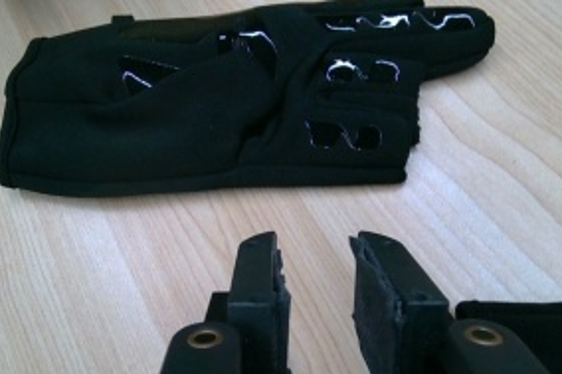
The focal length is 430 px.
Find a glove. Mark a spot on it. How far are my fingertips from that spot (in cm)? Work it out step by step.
Where the fingertips would meet: at (314, 262), depth: about 11.2 cm
Glove: at (262, 95), depth: about 18.4 cm
Forward = object depth - fingertip depth = 18.4 - 11.2 = 7.2 cm
Right of the fingertips: about -1.7 cm
Down from the fingertips: about -6.7 cm
Straight-line distance = sqrt(forward^2 + right^2 + down^2) = sqrt(7.2^2 + (-1.7)^2 + (-6.7)^2) = 10.0 cm
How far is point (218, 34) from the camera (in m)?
0.195
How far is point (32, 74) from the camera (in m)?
0.197
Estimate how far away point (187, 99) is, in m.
0.185
